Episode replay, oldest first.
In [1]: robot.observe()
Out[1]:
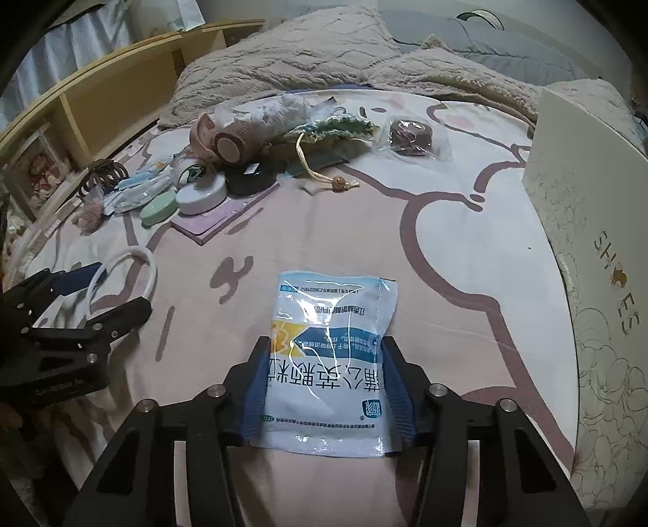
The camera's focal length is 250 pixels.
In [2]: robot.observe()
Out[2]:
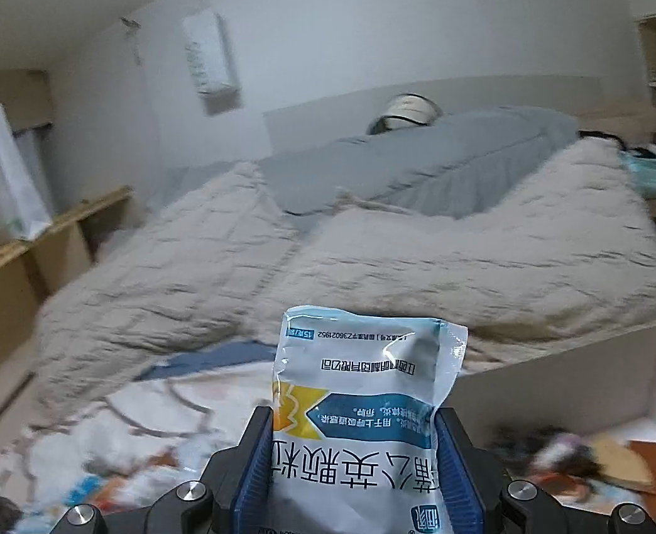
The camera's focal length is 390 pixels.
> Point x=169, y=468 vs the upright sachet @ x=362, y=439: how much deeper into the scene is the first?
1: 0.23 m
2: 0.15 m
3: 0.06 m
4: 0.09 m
1
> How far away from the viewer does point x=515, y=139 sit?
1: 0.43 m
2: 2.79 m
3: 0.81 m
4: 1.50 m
3
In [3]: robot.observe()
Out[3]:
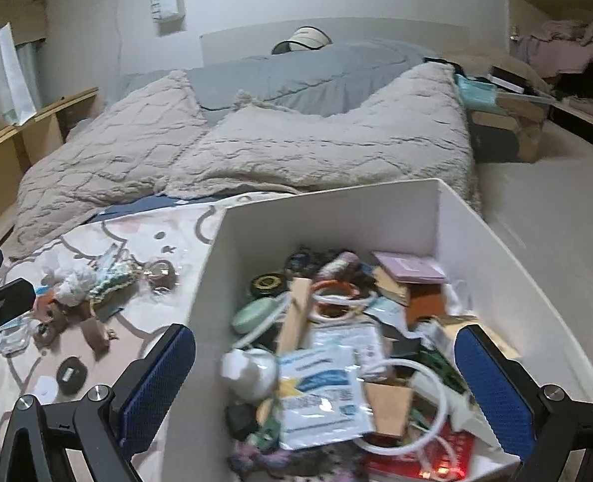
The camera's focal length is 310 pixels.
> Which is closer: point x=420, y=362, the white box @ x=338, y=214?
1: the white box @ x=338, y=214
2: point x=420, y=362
2
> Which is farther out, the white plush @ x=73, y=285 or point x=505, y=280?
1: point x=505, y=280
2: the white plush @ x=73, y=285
2
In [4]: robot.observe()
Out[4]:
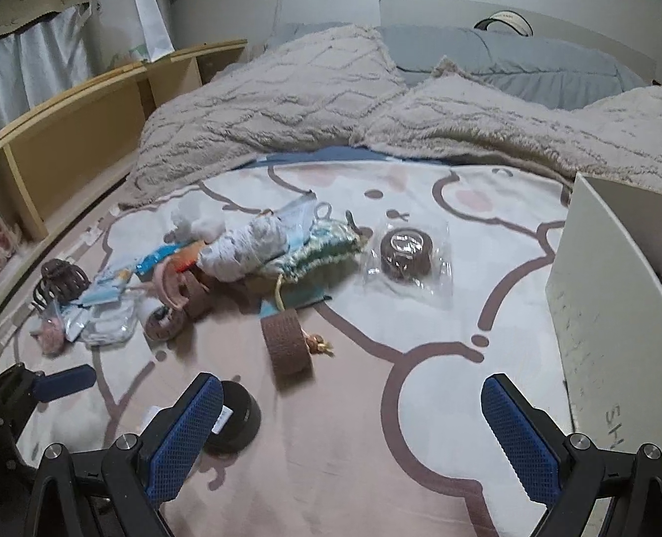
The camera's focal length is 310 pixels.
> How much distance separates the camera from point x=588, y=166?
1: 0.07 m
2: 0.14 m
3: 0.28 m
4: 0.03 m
3
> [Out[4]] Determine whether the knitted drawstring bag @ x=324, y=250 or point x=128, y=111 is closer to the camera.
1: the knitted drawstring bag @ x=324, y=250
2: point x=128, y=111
1
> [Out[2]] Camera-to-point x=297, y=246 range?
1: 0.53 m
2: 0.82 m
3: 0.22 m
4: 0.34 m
2
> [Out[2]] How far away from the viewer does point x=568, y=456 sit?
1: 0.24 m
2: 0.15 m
1
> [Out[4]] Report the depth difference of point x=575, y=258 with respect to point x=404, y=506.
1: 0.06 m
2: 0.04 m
2
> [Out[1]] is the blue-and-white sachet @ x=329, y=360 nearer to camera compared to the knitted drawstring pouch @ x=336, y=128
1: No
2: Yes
2
